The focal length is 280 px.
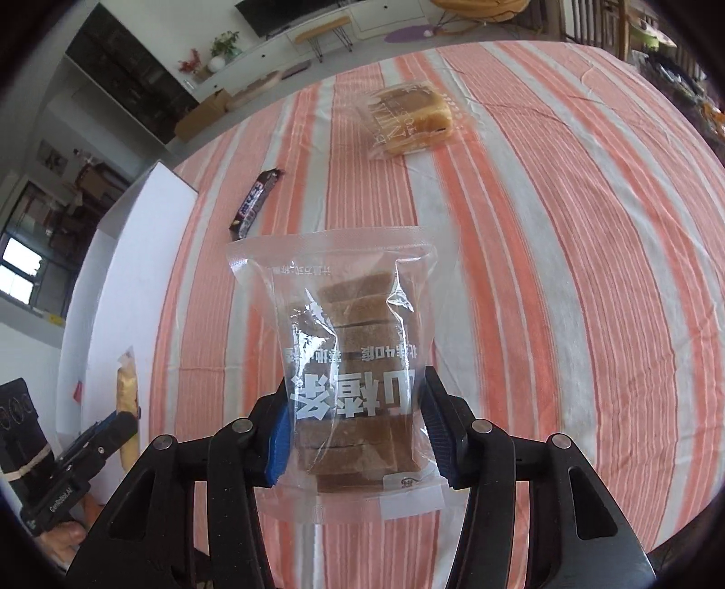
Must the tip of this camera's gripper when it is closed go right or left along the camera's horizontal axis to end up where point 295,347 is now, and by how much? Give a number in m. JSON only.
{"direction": "left", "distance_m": 0.025}

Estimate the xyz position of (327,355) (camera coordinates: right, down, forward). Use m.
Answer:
(-0.011, 0.020, 0.099)

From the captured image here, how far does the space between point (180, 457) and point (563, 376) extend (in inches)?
7.80

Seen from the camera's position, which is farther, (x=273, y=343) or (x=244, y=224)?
(x=244, y=224)

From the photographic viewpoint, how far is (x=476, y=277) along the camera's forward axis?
18.4 centimetres

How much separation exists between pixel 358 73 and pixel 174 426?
0.59 meters

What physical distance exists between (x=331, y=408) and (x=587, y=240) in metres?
0.21

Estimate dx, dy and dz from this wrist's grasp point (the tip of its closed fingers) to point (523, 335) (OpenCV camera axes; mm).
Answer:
(106, -13, 28)

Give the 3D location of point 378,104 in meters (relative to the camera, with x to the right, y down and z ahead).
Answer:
(0.019, -0.192, 0.227)

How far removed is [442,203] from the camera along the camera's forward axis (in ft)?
0.71

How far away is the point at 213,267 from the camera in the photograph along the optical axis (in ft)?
0.99

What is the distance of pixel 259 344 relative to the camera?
0.769 ft

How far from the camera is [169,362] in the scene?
0.920 feet

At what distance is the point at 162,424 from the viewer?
253 millimetres

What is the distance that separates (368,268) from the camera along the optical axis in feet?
0.38

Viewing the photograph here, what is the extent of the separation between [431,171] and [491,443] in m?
0.23

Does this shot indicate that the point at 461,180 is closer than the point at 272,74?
Yes

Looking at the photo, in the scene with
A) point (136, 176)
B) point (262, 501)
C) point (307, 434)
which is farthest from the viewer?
point (136, 176)

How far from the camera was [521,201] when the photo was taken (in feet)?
0.62

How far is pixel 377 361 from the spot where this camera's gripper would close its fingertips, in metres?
0.04

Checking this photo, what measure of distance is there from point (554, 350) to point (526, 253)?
0.236ft

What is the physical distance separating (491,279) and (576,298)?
0.07 m

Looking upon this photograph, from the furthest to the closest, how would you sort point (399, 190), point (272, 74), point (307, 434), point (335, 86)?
point (272, 74) → point (335, 86) → point (399, 190) → point (307, 434)

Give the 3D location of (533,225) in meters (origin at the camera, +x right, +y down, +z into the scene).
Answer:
(0.134, -0.057, 0.178)

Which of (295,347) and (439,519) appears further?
(439,519)

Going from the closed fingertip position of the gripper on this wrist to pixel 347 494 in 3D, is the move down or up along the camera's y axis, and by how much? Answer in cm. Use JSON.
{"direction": "down", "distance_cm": 3.8}

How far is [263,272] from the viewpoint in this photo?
115mm
